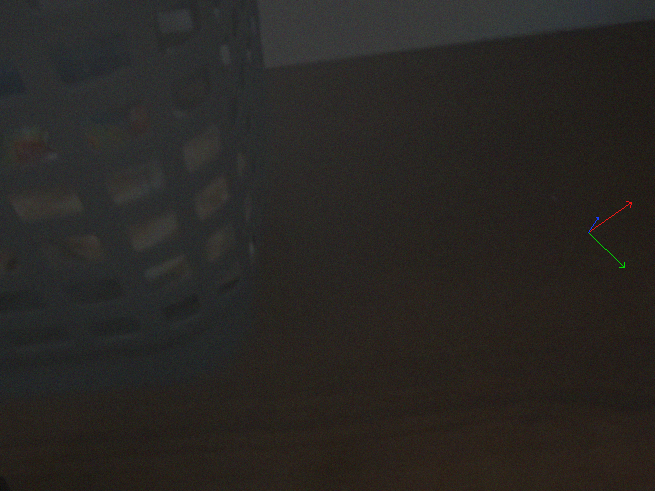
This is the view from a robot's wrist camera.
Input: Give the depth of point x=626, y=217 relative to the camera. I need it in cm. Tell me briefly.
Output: The image puts point x=626, y=217 at a depth of 36.4 centimetres.
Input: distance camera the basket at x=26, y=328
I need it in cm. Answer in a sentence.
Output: The distance from the camera to the basket at x=26, y=328 is 27.9 centimetres.
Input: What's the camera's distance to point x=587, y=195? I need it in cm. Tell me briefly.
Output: The camera sees point x=587, y=195 at a depth of 38.5 centimetres.
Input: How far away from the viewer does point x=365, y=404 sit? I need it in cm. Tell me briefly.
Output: Looking through the camera, point x=365, y=404 is about 28.3 centimetres away.
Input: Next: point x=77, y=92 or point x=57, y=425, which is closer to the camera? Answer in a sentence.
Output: Between point x=77, y=92 and point x=57, y=425, the lens is nearest to point x=77, y=92.
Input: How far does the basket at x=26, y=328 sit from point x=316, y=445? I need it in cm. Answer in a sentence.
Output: The distance separating point x=316, y=445 and the basket at x=26, y=328 is roughly 13.7 centimetres.
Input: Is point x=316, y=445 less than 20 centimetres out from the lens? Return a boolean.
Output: false
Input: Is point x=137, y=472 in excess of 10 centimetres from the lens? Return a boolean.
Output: true
